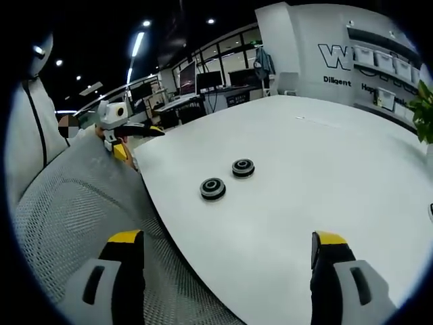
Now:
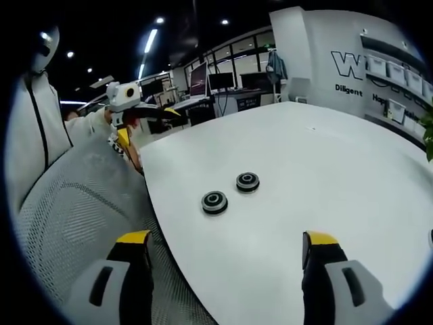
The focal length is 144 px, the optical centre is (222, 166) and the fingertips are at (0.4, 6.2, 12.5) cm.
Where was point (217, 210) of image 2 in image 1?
[215, 195]
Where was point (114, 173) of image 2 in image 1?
[111, 171]
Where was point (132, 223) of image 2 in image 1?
[132, 216]
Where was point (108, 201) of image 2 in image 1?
[108, 195]
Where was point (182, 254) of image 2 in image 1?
[185, 243]
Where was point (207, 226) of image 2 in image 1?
[206, 212]
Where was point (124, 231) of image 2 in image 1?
[120, 226]
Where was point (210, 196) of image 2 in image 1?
[208, 182]
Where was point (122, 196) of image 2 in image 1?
[120, 191]
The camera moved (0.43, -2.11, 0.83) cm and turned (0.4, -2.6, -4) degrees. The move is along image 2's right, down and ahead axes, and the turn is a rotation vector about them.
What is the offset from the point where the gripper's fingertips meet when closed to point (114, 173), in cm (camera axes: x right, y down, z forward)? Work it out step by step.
In image 1: (111, 171)
Lens distortion: too large to triangulate
Depth by eye ≈ 24.2 cm
Right of the camera ≈ -23.0 cm
Down from the camera ≈ 1.5 cm
Offset = (right, down, depth) - fingertips = (-23.0, 1.5, 24.2) - (0.4, 6.2, 12.5) = (-23.4, -4.7, 11.7) cm
Between the fingers? no
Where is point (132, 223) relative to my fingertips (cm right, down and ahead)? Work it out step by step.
In image 1: (132, 216)
Lens distortion: too large to triangulate
Depth by eye ≈ 19.7 cm
Right of the camera ≈ -15.5 cm
Down from the camera ≈ 9.8 cm
Offset = (right, down, depth) - fingertips = (-15.5, 9.8, 19.7) - (0.4, 6.2, 12.5) = (-15.9, 3.6, 7.2) cm
Between the fingers? no
